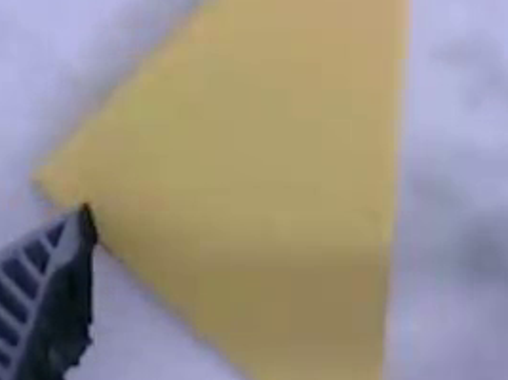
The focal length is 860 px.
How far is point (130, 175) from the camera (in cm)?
11.9
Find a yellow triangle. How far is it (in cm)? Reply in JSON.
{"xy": [234, 170], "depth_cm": 11.6}
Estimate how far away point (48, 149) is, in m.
0.123
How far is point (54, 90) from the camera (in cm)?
12.0
